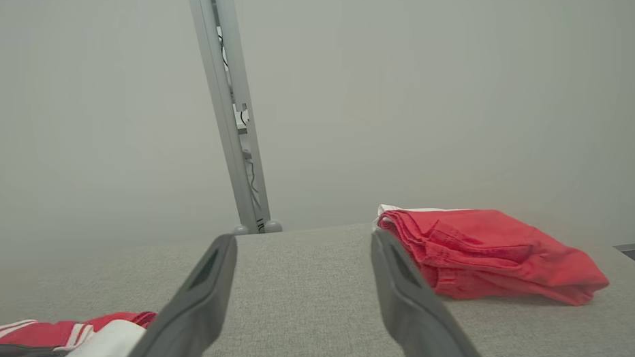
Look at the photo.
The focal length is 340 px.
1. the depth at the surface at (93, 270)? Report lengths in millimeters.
387 millimeters
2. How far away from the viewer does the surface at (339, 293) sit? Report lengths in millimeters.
306 millimeters
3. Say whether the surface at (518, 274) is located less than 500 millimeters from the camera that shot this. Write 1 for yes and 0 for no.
1
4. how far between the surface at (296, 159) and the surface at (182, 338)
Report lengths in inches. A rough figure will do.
25 inches
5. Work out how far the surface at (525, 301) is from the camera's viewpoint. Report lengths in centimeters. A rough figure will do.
28 centimeters
